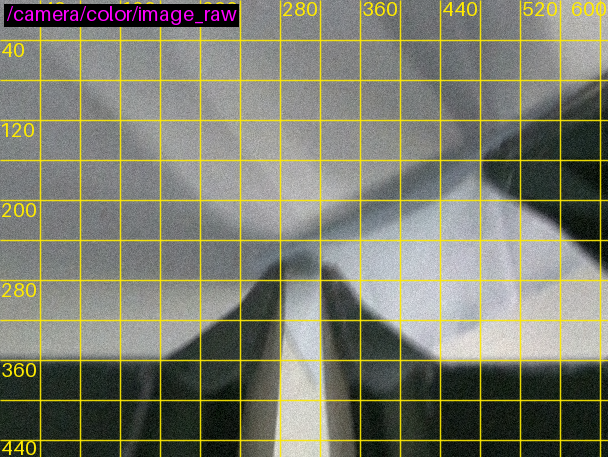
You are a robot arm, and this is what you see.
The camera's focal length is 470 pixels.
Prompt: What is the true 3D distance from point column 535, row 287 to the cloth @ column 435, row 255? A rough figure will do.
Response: 5 cm

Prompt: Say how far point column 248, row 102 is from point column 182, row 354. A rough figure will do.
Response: 7 cm

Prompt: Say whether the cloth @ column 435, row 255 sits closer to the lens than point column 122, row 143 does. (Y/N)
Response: N

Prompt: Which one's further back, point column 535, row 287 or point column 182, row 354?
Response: Point column 535, row 287

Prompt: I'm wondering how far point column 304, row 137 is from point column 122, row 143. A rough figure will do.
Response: 5 cm

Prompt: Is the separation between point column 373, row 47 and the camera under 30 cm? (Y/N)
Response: Y

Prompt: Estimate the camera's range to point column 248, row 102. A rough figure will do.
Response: 13 cm

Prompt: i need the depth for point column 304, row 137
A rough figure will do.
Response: 14 cm

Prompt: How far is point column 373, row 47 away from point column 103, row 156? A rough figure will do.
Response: 8 cm

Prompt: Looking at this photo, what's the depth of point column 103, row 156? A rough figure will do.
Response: 13 cm

